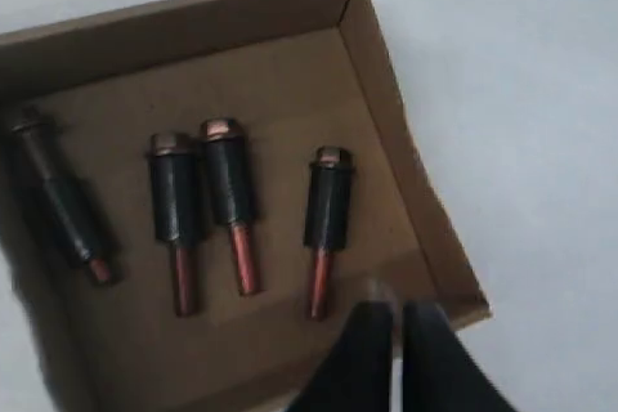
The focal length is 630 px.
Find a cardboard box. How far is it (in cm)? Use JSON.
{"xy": [280, 53], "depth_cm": 27.7}
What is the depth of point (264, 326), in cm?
25.8
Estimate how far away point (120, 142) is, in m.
0.253
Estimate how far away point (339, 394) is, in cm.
8.3
